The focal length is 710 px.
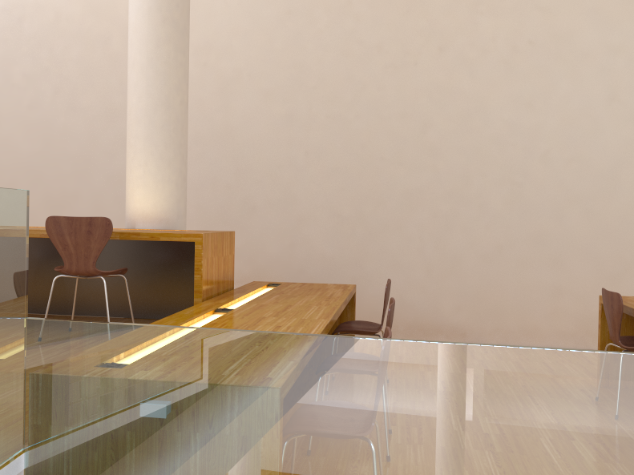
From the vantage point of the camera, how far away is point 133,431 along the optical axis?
200 cm

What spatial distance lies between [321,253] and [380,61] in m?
1.80

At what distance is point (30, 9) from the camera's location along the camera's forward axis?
673cm

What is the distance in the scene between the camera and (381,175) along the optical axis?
20.9 ft

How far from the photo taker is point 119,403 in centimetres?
200

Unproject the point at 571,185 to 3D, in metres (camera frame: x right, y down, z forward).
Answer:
(2.18, -0.45, 6.17)

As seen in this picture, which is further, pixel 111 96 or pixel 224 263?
pixel 111 96

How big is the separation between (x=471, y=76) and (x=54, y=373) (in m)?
5.04

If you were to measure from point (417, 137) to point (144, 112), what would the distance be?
2.56 meters

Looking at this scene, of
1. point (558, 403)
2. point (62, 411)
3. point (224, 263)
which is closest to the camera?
point (558, 403)

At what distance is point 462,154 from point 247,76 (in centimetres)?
207

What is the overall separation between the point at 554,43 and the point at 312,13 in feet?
6.94

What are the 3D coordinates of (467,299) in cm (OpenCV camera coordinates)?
(132, 55, 630)

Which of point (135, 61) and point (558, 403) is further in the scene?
point (135, 61)

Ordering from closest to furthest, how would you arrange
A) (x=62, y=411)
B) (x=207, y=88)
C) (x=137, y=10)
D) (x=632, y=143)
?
1. (x=62, y=411)
2. (x=137, y=10)
3. (x=632, y=143)
4. (x=207, y=88)

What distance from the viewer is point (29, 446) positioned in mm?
2063

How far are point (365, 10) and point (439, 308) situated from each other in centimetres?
274

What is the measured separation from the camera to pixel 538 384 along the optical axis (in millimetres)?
1778

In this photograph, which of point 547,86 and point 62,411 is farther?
point 547,86

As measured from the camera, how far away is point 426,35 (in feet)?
20.6

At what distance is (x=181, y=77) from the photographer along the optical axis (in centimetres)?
491

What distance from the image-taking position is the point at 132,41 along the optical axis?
4.85 m

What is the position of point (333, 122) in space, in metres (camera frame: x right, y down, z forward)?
(0.15, -1.03, 6.40)
